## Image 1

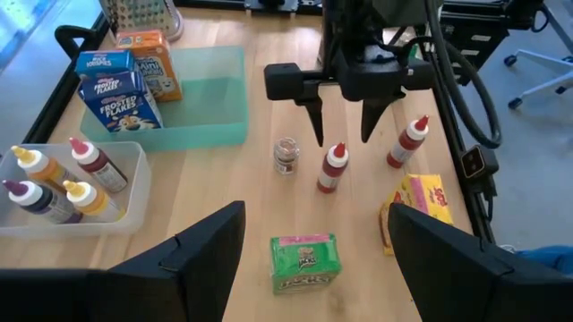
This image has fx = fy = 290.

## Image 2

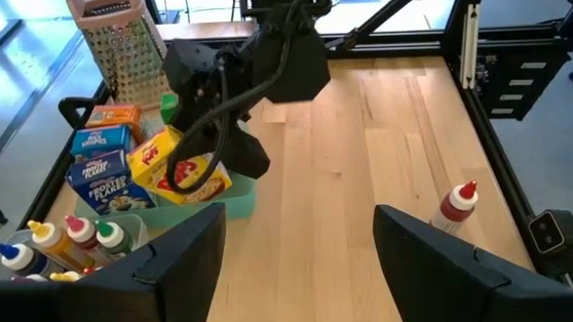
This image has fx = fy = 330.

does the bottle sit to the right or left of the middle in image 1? Left.
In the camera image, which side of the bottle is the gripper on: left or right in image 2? Right.
